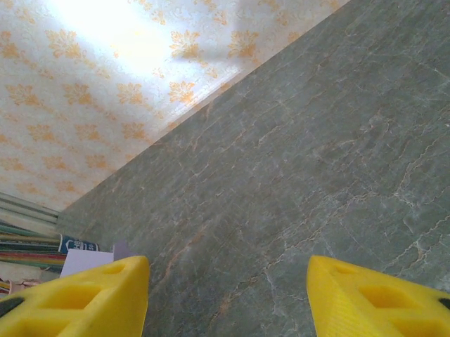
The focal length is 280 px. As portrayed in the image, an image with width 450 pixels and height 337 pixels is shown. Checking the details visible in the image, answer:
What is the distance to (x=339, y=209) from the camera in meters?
0.266

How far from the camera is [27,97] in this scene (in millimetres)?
494

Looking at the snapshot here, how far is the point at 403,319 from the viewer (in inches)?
2.28

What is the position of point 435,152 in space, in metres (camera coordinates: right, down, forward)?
(0.180, -0.012, 0.236)

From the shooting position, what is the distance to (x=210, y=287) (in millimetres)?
322

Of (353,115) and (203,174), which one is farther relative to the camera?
(203,174)

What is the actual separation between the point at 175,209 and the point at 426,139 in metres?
0.334

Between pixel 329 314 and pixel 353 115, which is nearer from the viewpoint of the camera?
pixel 329 314

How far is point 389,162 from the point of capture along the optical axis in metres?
0.257

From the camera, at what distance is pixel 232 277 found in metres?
0.309

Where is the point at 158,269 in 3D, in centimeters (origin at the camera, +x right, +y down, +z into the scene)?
(-10.0, 14.9, 39.2)

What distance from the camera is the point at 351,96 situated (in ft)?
1.037

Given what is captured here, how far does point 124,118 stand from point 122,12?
0.205 meters

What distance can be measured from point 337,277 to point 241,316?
0.794 feet

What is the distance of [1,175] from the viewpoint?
2.139 feet

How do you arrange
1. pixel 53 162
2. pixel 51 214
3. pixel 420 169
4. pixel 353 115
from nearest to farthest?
pixel 420 169 → pixel 353 115 → pixel 53 162 → pixel 51 214

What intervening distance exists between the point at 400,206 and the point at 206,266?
8.79 inches

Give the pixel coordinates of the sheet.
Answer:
(88, 262)
